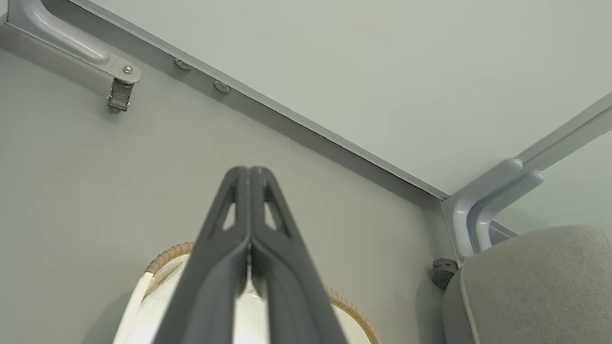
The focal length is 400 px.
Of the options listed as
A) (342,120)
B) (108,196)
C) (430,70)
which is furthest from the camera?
(342,120)

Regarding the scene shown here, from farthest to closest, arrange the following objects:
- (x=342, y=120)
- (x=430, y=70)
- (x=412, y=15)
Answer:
(x=342, y=120) → (x=430, y=70) → (x=412, y=15)

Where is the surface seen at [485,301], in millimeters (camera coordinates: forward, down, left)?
(666, 198, -272)

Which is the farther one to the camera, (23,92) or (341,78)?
(341,78)

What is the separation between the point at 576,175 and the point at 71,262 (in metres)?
0.95

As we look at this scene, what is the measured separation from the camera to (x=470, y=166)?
886 mm

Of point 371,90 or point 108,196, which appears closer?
point 108,196

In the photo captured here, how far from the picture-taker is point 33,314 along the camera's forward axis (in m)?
0.41

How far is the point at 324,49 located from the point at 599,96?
48.2 cm

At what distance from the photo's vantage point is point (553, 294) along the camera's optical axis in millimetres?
593

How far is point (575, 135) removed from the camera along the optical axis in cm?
82.5

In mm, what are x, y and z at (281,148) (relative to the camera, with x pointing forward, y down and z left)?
(829, -50, 50)

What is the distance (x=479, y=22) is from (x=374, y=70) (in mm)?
171

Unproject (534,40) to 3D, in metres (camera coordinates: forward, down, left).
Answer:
(0.682, -0.210, -0.358)

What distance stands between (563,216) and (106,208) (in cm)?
96.7

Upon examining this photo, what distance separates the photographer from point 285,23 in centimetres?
65.8

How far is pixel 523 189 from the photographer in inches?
36.00

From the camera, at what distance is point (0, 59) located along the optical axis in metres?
0.55

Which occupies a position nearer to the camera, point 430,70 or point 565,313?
point 565,313

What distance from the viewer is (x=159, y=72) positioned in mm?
747

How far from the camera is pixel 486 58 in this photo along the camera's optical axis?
27.74 inches

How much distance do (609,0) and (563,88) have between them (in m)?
0.16

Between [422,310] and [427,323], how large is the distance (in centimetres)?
2.4
